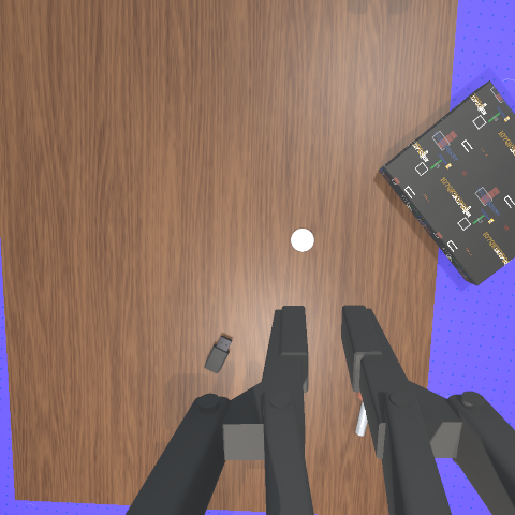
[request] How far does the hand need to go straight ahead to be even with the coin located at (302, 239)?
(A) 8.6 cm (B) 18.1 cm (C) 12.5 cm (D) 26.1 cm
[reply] D
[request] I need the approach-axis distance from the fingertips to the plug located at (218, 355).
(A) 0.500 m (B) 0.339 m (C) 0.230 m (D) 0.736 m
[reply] C
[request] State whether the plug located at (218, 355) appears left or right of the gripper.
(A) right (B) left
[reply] B
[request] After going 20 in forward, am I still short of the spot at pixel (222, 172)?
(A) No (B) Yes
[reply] A
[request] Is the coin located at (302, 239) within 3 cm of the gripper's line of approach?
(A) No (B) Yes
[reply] A
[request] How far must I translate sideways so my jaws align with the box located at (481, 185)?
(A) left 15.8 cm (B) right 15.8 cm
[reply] B
